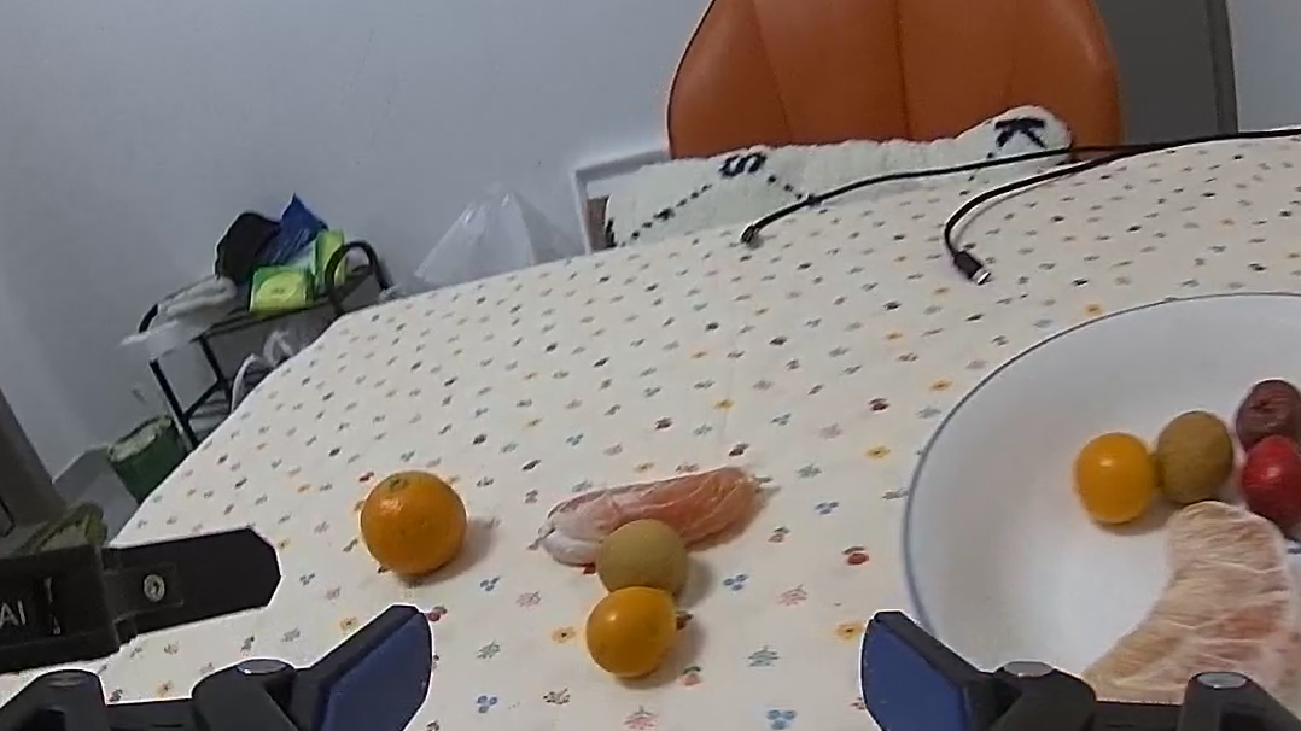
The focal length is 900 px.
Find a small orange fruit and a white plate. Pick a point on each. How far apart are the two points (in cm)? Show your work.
Small orange fruit: pixel (413, 522), depth ≈ 30.6 cm
White plate: pixel (1010, 588), depth ≈ 21.1 cm
Gap in the image plane ≈ 17.3 cm
Depth gap = 30.6 − 21.1 = 9.5 cm
Total distance = √(gap in the image plane² + depth gap²) = √(17.3² + 9.5²) = 19.7 cm
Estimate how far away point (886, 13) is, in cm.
84.4
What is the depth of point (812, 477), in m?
0.305
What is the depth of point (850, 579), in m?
0.255
